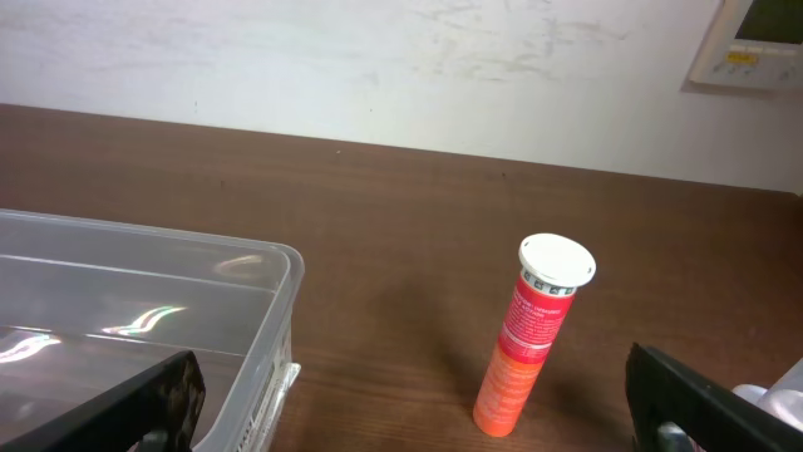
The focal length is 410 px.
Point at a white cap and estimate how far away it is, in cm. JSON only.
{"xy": [556, 258], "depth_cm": 18.6}
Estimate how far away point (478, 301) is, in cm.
35.5
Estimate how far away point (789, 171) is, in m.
0.599
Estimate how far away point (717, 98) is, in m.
0.553
